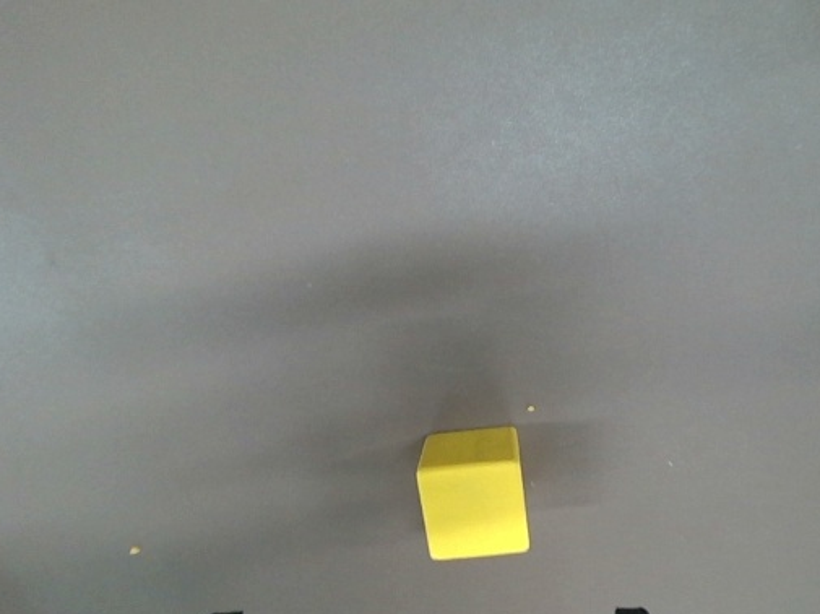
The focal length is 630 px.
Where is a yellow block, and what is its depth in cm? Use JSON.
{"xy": [471, 492], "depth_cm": 30.5}
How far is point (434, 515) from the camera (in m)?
0.308
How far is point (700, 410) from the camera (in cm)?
33.4
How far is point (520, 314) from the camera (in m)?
0.323
